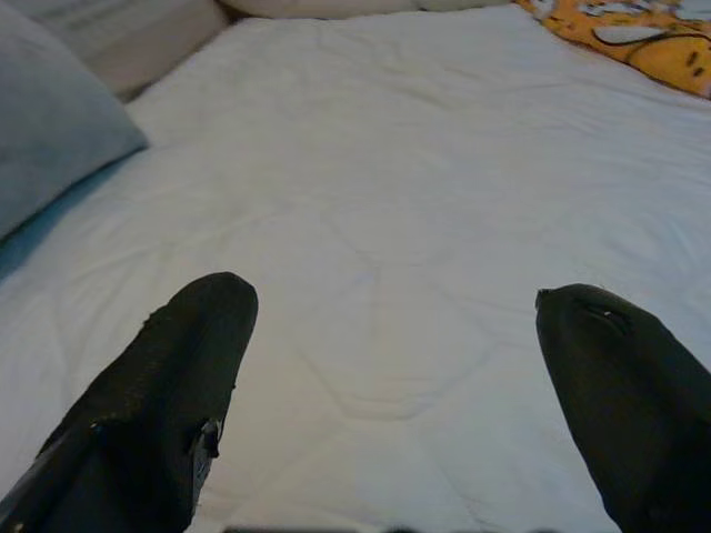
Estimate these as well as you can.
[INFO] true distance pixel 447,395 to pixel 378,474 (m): 0.064
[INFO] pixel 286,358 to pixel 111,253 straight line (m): 0.203
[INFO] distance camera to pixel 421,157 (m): 0.519
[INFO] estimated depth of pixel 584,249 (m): 0.380
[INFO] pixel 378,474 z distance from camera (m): 0.258
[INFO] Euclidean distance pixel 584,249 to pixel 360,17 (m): 0.883
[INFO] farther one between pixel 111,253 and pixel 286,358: pixel 111,253
